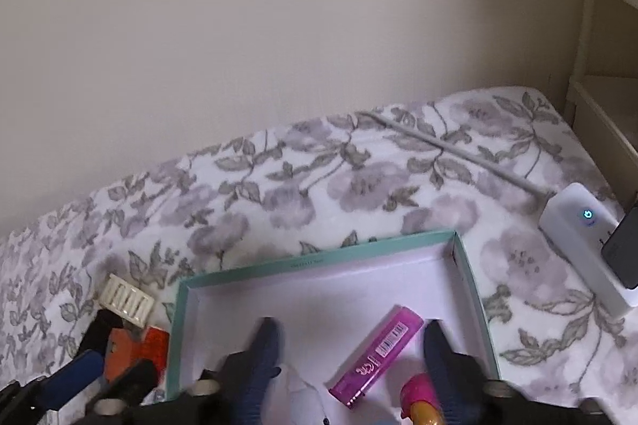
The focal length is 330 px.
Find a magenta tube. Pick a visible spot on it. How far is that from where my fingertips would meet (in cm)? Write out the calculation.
Where the fingertips would meet: pixel (350, 329), depth ≈ 12.9 cm
Magenta tube: pixel (378, 357), depth ≈ 21.1 cm
Forward = object depth − fingertip depth = 21.1 − 12.9 = 8.2 cm
Right of the fingertips ≈ 1.9 cm
Down from the fingertips ≈ 4.3 cm
Total distance = √(forward² + right² + down²) = √(8.2² + 1.9² + 4.3²) = 9.5 cm
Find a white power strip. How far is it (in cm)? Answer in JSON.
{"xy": [588, 247], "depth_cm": 20.4}
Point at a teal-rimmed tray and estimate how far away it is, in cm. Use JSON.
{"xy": [320, 260], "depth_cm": 25.2}
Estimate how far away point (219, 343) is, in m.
0.249
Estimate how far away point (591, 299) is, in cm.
20.7
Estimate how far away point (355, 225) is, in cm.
29.1
